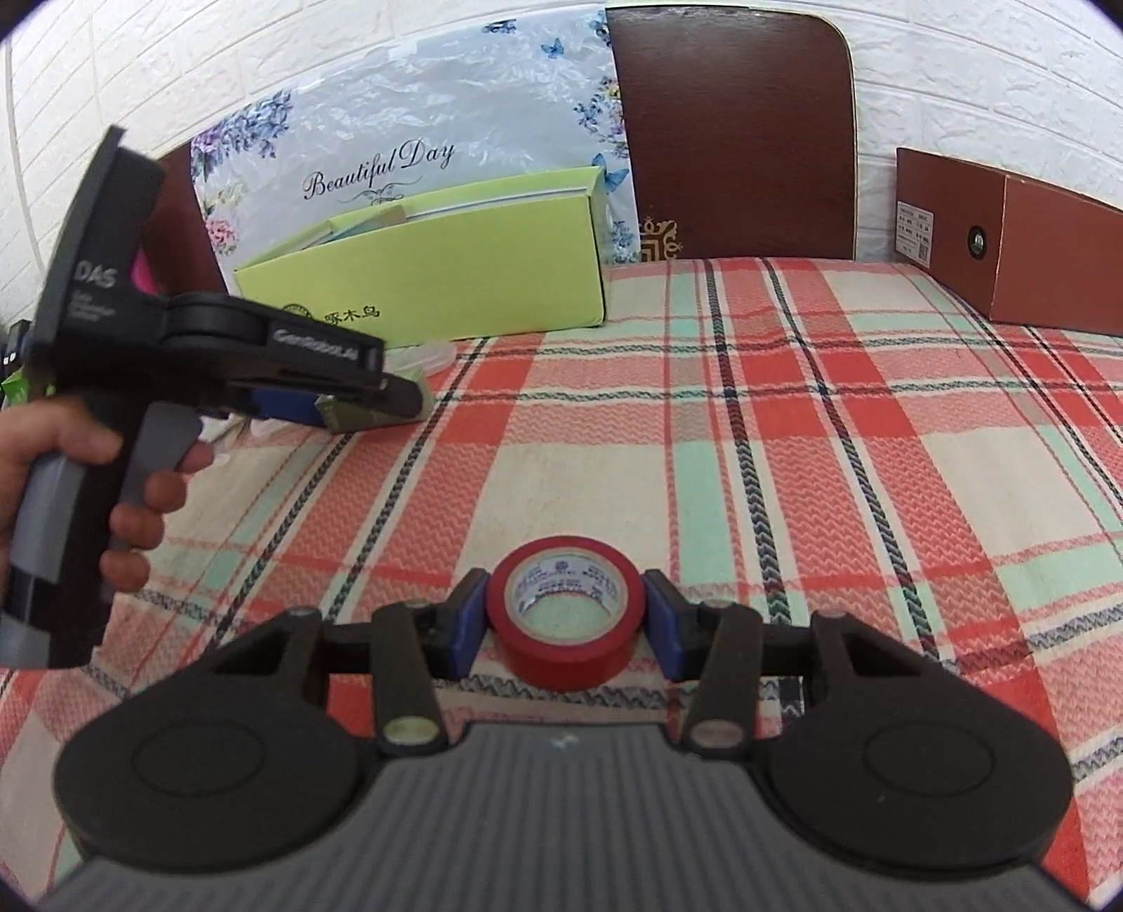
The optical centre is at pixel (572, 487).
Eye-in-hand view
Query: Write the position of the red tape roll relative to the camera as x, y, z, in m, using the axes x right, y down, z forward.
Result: (0.000, 0.041, 0.148)
